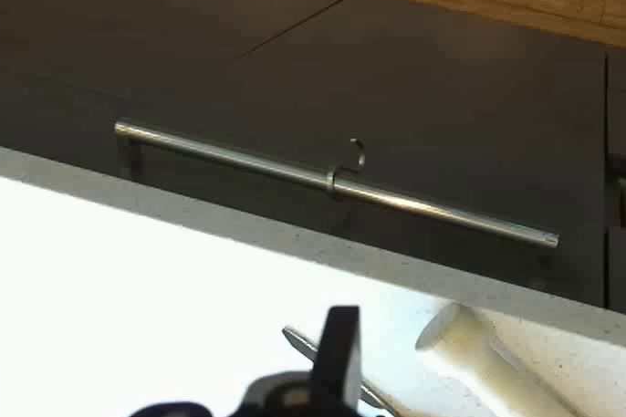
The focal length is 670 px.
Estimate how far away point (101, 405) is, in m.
0.53
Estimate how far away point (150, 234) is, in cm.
42.8
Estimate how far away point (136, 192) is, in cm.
43.7
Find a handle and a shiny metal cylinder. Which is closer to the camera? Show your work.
Handle: pixel (467, 357), depth: about 38.2 cm
Shiny metal cylinder: pixel (333, 181), depth: about 46.4 cm
Depths: 38.2 < 46.4
Answer: handle
